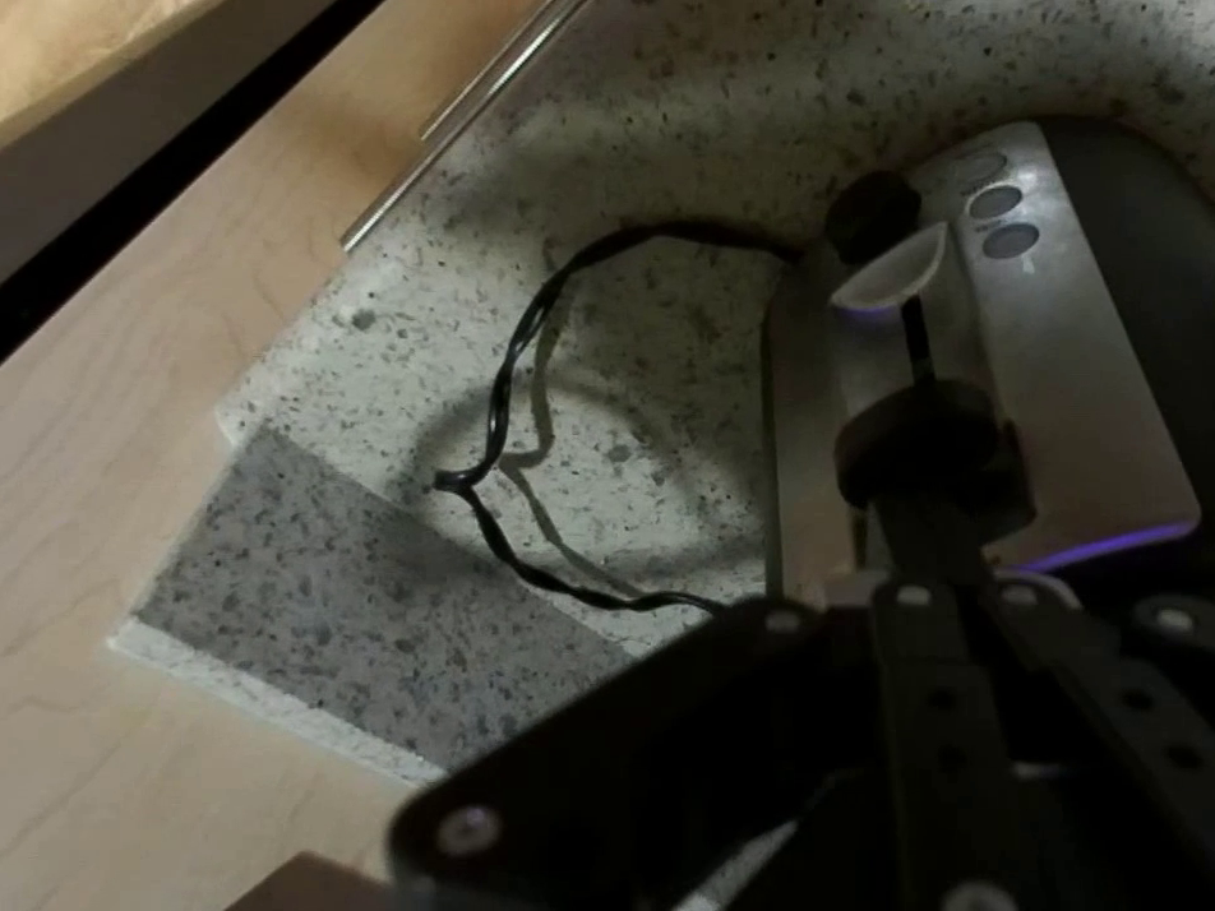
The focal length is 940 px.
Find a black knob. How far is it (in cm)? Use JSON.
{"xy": [871, 220], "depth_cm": 26.7}
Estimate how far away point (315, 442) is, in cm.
39.0
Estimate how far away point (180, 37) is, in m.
0.56
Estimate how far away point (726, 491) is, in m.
0.41
